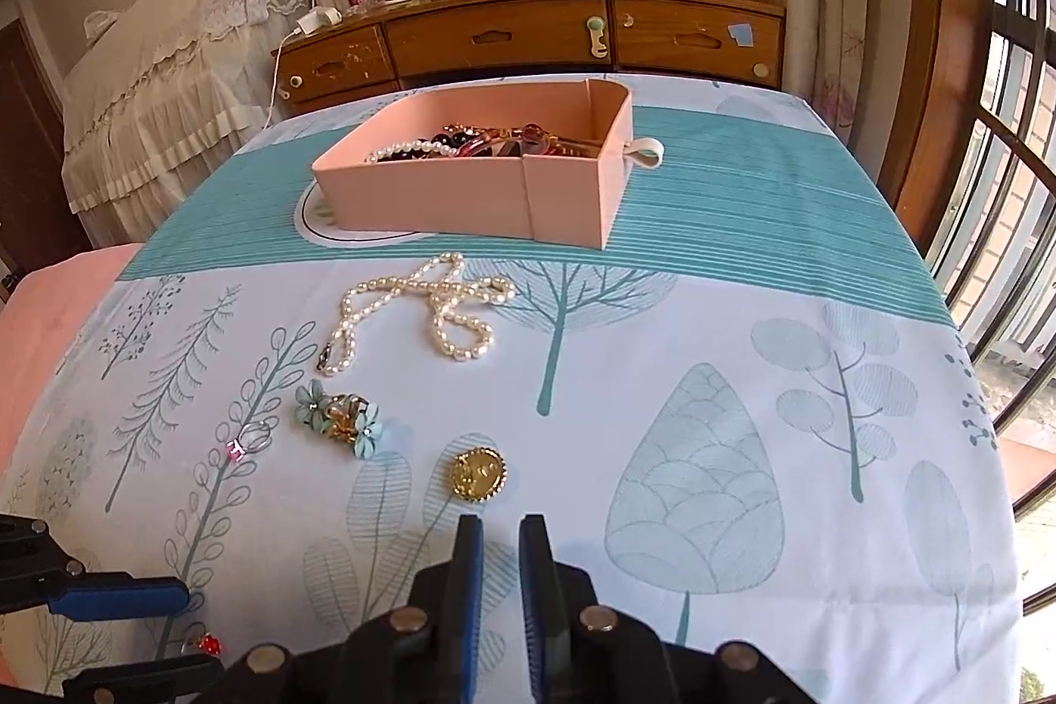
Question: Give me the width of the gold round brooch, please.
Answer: 2.1cm.

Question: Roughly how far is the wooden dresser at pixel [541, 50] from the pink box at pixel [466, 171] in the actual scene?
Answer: 81.3cm.

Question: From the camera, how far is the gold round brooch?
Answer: 15.3cm.

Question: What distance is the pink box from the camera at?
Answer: 20.0cm.

